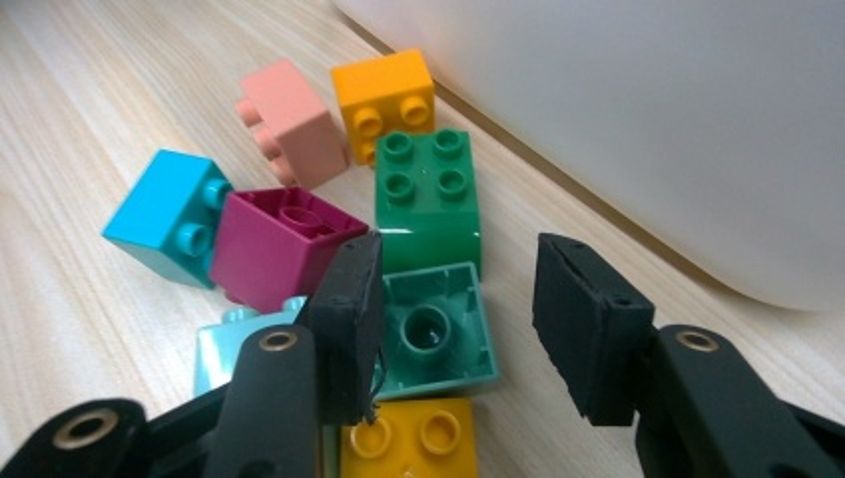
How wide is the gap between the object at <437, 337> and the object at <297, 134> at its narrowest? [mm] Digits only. 53
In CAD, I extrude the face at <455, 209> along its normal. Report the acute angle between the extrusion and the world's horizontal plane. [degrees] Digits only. 82
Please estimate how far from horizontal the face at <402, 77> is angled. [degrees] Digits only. 1
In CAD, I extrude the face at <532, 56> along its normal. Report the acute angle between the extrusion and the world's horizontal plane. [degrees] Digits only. 2
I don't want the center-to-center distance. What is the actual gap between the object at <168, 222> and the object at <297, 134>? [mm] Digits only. 14
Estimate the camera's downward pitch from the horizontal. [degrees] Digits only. 62
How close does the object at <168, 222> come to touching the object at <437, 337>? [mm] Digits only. 54
